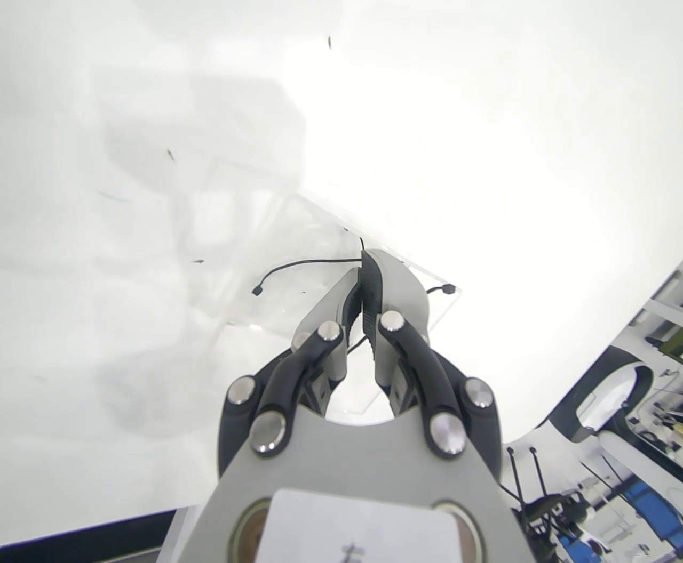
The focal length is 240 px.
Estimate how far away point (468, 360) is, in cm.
22.4
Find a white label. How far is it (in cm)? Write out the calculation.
Pixel: (363, 526)
Edge pixels: (264, 526), (459, 526)
Size in pixels = 459 - 264 = 195 px
True size ≈ 3.9 cm
Depth = focal length · true size / size in pixels = 240 · 3.9 / 195 = 4.8 cm
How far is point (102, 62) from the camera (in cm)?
7.9
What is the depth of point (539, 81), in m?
0.126
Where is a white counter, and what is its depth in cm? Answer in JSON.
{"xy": [133, 347], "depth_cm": 12.4}
